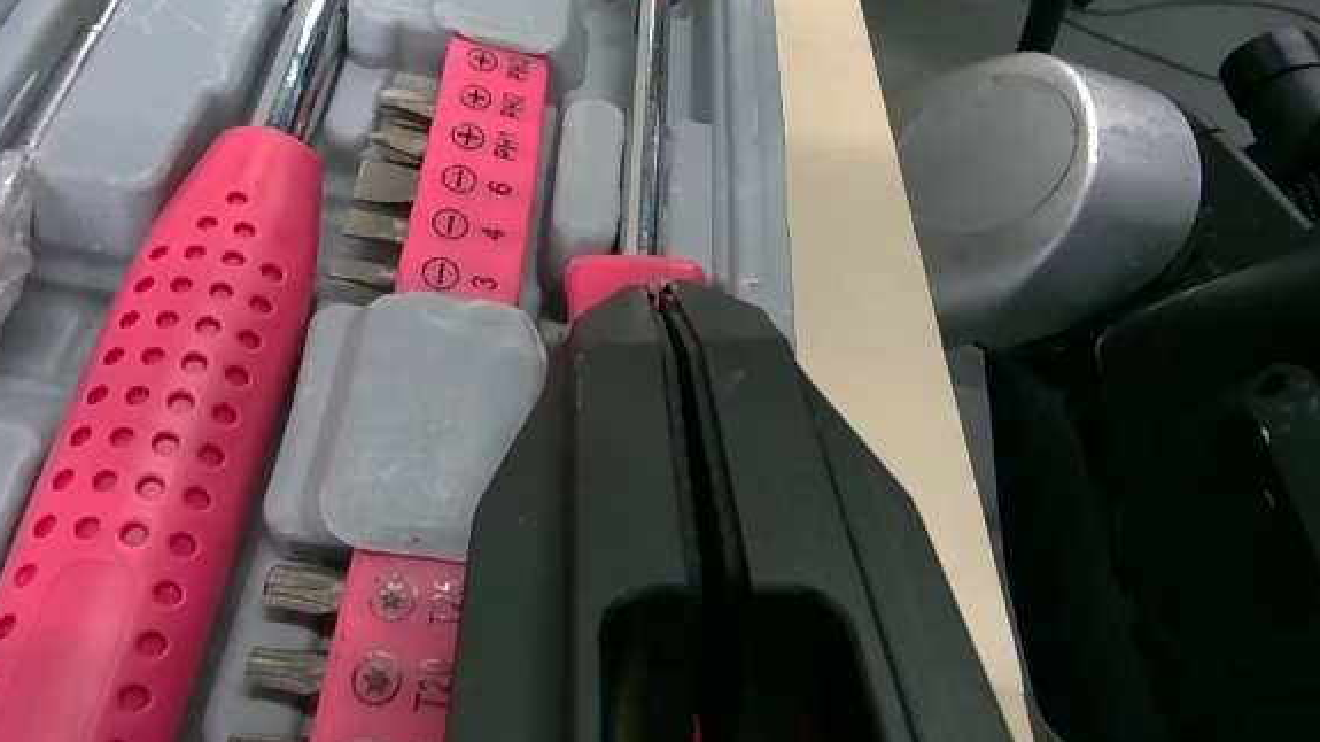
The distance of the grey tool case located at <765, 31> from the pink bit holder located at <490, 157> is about six centimetres.
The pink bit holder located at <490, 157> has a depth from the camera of twelve centimetres.
